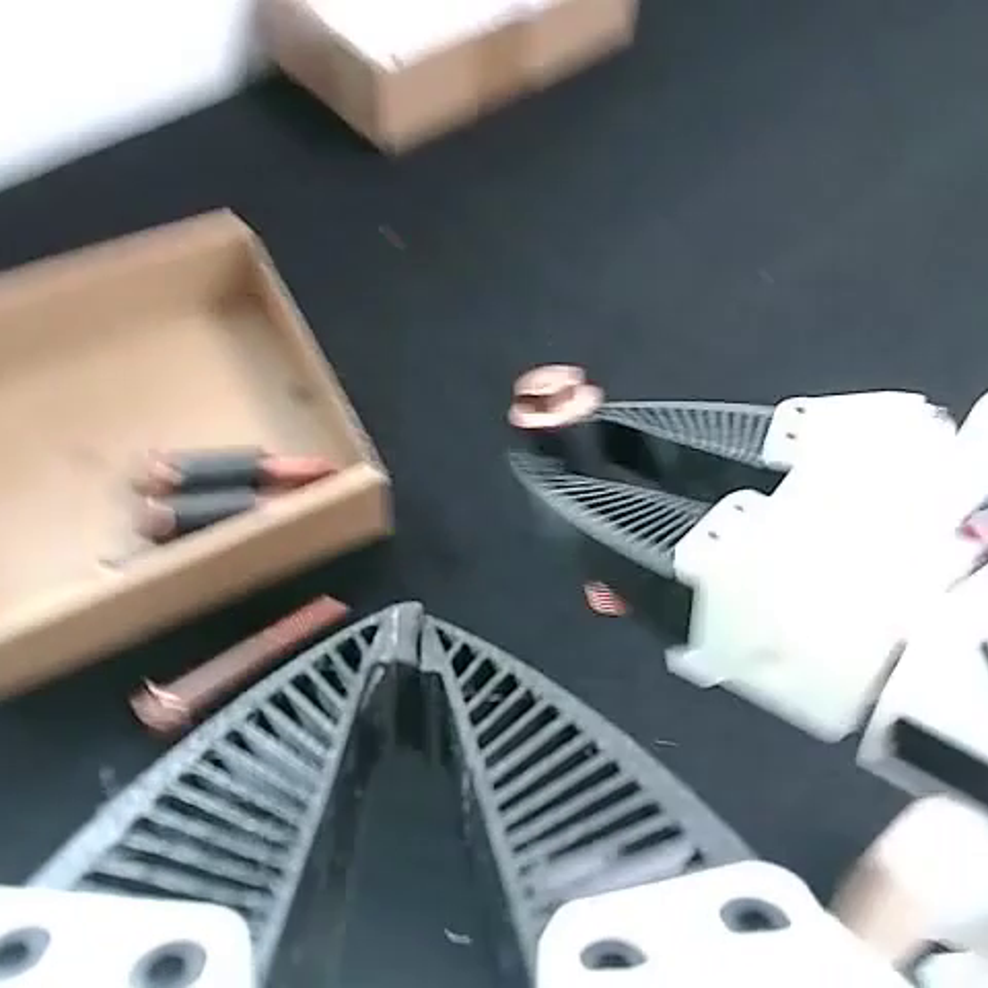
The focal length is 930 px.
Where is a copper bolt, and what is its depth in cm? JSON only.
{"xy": [173, 704], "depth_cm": 32.2}
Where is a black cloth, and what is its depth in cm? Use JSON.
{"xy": [779, 204], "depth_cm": 51.1}
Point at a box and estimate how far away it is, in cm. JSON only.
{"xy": [19, 392], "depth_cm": 39.5}
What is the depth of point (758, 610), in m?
0.199
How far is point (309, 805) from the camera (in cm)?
9.0
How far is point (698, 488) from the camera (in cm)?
23.6
